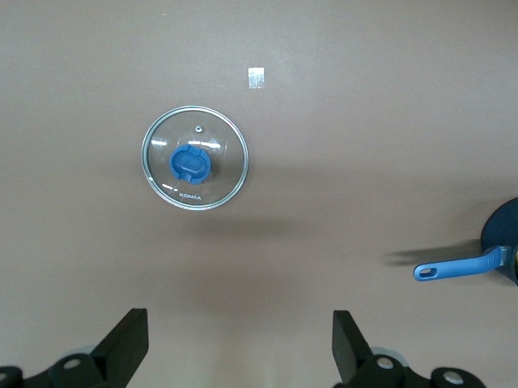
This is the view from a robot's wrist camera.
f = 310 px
1. Counting objects from the left edge of the photo, would the handle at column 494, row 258 be counted before the lid?
No.
2. If a loop walks image rows from top to bottom, which of the lid or the handle does it hit first?
The lid.
3. To keep the handle in view, which half of the photo should you cover, the left or right?
Left.
4. When a scanner sweeps this picture from top to bottom, does it reach the handle later than the lid?
Yes.
